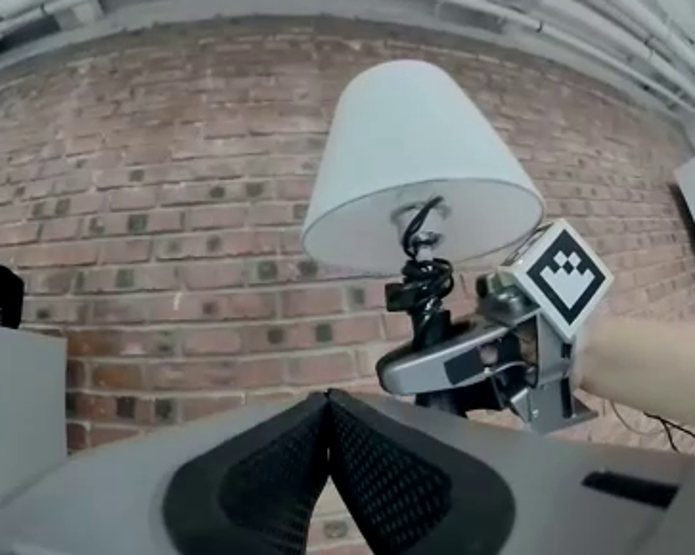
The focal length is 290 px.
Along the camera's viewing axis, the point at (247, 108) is 23.8 inches out.
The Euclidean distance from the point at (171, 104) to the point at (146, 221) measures 13.2 inches.
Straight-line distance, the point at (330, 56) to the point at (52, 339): 37.2 inches.
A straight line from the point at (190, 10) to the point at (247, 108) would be 23.1 inches long.
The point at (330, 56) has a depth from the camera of 28.0 inches.
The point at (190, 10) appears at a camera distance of 26.3 inches.
